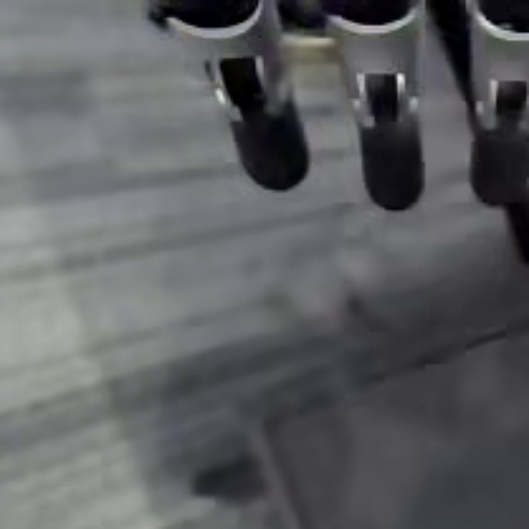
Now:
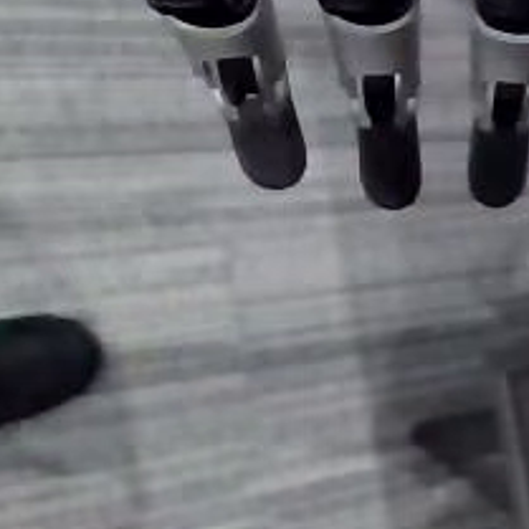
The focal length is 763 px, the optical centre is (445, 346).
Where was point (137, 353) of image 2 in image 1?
out of view
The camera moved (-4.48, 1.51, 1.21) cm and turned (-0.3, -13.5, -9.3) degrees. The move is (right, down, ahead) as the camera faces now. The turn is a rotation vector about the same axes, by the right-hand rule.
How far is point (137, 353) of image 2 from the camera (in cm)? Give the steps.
In image 1: out of view, so can't triangulate
Depth by eye ~ 60.1 cm
